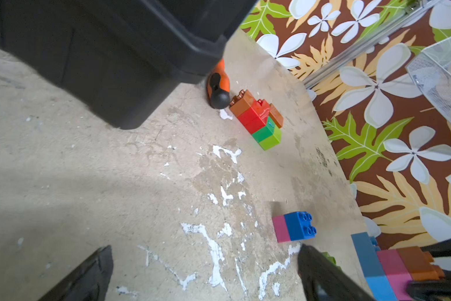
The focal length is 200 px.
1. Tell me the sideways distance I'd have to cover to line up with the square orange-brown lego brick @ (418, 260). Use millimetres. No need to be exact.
Right: 213 mm
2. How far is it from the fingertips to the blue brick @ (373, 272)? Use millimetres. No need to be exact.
227 mm
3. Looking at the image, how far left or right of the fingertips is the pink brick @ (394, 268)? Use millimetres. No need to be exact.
Right: 194 mm
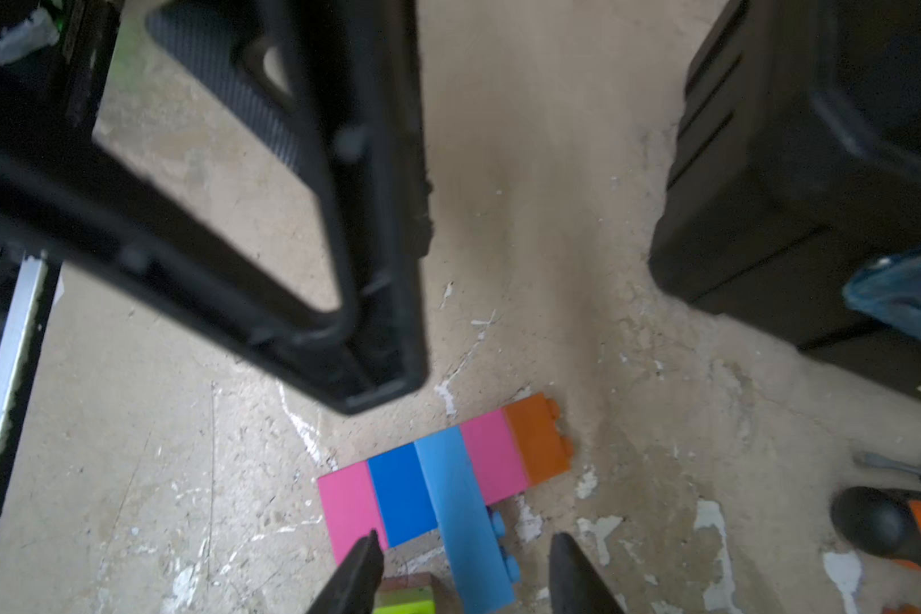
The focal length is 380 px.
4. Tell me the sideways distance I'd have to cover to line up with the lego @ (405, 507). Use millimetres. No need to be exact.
Left: 22 mm
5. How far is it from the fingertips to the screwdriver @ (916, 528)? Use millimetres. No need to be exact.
212 mm
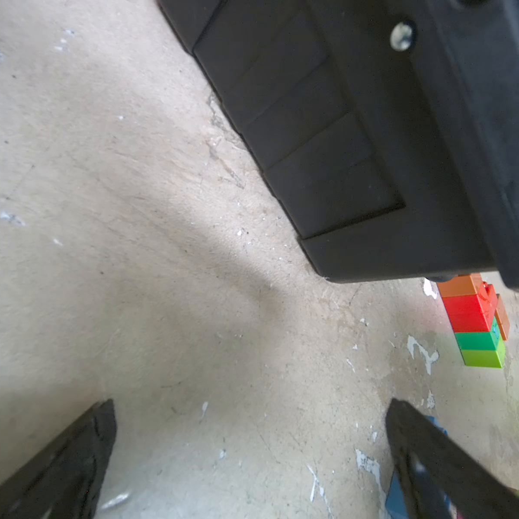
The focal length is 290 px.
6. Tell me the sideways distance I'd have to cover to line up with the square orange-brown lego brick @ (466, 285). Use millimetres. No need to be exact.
Right: 208 mm
